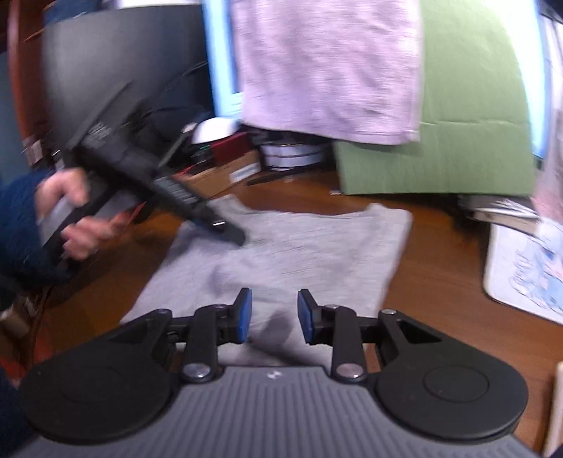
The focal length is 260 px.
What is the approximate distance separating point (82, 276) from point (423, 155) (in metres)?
0.501

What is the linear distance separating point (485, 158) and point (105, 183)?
399mm

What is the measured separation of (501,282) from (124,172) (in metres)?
0.348

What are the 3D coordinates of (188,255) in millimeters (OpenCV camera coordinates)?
(-106, 23, 295)

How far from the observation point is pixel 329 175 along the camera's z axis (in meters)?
0.453

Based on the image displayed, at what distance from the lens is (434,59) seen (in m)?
0.219

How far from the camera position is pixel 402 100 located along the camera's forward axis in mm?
244

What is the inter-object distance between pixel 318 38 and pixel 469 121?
22.3 cm

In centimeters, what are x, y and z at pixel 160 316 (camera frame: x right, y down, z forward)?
(-4.2, 2.9, 8.4)

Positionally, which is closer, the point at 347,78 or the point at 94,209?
the point at 94,209

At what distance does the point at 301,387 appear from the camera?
0.170 ft

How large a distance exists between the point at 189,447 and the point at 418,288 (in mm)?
237

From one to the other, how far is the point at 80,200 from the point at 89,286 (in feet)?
0.567

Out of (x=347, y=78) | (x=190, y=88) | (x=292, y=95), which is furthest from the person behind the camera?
(x=190, y=88)

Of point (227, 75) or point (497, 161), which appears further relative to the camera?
point (227, 75)

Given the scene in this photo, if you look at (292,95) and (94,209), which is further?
(292,95)

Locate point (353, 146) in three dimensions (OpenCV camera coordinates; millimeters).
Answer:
(103, -123, 342)

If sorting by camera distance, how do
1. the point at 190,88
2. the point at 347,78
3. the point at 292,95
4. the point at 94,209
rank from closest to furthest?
the point at 94,209 → the point at 347,78 → the point at 292,95 → the point at 190,88

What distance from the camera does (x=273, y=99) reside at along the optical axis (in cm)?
38.9

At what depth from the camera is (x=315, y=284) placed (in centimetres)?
22.6

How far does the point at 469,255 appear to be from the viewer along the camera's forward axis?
23.7 cm

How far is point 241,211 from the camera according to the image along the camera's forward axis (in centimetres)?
35.9

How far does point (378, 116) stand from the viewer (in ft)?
0.896
